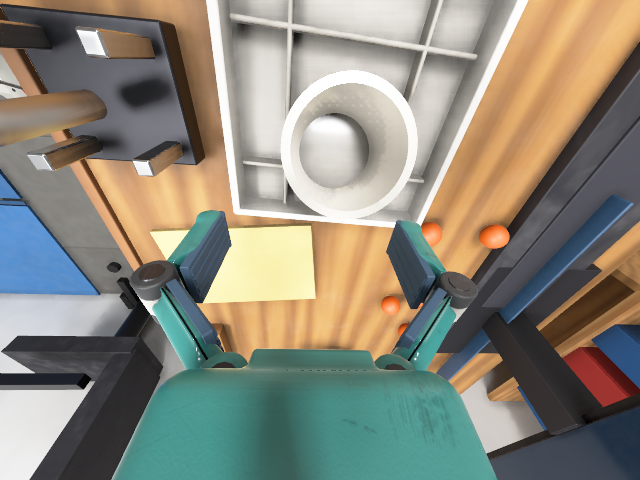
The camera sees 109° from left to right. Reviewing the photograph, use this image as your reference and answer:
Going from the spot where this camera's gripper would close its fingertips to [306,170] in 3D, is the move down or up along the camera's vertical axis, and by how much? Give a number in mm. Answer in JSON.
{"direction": "up", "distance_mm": 66}

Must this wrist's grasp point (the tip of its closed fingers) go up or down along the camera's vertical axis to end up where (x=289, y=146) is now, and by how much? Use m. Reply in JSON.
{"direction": "up", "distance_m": 0.055}

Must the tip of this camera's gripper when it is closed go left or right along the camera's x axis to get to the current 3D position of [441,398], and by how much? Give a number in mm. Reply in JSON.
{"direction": "right", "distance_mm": 31}

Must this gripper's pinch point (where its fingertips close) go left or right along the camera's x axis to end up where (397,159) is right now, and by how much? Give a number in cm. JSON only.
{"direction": "right", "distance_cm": 6.2}

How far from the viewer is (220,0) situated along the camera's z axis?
0.16m

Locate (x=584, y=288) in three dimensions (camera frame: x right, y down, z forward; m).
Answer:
(0.494, 0.091, 0.425)

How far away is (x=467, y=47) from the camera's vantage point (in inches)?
7.80

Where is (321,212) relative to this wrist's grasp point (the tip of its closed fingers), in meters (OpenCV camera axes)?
(0.006, -0.015, 0.026)

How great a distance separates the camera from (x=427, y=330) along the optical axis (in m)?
0.08

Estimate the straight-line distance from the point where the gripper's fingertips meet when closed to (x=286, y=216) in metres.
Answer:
0.13

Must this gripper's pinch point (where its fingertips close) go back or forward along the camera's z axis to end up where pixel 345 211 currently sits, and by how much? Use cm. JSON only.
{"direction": "forward", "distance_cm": 2.7}

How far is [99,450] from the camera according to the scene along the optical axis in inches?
32.04

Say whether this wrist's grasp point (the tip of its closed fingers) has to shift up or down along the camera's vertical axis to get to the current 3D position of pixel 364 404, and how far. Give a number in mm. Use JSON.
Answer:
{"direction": "down", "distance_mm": 39}

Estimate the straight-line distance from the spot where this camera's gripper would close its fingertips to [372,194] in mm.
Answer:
70

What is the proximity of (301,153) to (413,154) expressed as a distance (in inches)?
4.42

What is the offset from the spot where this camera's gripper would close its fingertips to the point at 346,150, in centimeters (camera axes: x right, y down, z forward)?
(3.1, -8.4, 9.0)

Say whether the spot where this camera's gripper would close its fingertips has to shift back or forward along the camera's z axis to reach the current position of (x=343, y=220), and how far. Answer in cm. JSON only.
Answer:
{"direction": "forward", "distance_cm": 13.1}

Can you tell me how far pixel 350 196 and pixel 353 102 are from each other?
72mm

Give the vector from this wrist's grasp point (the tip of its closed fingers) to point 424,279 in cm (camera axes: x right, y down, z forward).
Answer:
(5.1, 2.2, -3.7)

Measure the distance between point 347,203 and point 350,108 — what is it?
0.08 meters
